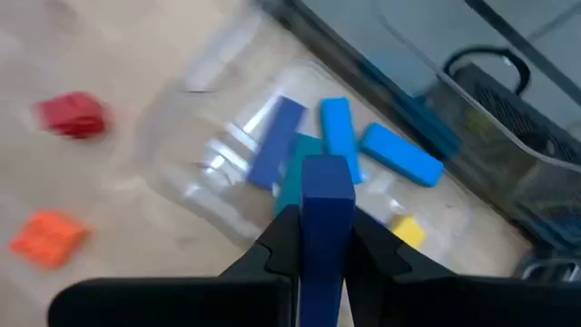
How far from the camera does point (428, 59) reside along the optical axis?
0.278 metres

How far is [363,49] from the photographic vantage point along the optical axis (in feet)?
0.860

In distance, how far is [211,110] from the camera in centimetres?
25.3

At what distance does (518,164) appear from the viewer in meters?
0.264

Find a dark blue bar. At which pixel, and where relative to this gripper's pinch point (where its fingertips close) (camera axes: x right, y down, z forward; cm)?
(326, 204), offset (-0.2, -0.8, -3.2)

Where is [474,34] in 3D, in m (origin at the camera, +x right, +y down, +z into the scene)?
(0.184, -0.132, 0.295)

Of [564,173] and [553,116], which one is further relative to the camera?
[553,116]

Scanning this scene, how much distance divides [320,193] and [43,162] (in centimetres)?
25.3

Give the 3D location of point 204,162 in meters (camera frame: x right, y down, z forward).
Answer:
(-0.074, -0.002, 0.247)

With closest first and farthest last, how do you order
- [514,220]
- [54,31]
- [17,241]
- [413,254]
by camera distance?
[413,254]
[17,241]
[54,31]
[514,220]

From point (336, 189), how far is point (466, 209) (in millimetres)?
254

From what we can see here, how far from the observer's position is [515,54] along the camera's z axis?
30.2cm

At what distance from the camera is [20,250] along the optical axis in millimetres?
204

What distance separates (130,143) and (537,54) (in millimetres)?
409

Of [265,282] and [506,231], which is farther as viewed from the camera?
[506,231]

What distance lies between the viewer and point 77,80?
0.783 ft

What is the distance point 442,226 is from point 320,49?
0.199 meters

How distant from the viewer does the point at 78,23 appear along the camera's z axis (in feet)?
0.798
